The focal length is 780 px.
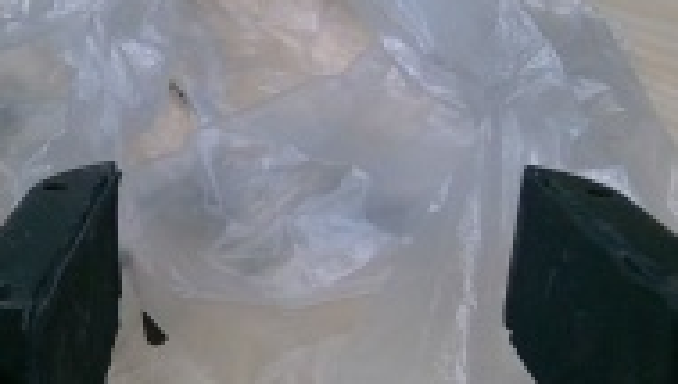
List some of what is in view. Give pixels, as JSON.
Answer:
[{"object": "bag", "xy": [270, 1]}]

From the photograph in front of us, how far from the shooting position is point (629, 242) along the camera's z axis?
0.277 ft

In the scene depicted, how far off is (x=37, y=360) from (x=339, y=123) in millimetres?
159

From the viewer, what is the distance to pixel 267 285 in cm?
20.5

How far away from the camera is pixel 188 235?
8.00 inches

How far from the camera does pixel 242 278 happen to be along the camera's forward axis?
20.5cm

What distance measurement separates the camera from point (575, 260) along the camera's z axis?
0.089m

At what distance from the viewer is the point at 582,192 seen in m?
0.097

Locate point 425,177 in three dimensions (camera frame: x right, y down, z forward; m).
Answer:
(0.023, -0.004, 0.222)

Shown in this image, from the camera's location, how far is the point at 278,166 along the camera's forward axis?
0.213 metres

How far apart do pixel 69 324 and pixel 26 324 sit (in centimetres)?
1.1

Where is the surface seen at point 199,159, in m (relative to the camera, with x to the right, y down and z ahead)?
(-0.038, -0.009, 0.205)

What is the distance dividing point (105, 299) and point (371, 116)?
5.49 inches

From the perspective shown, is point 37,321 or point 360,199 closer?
point 37,321

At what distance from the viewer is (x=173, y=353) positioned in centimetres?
20.9

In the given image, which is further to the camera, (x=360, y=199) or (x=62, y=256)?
(x=360, y=199)

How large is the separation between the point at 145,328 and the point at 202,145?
0.052 metres
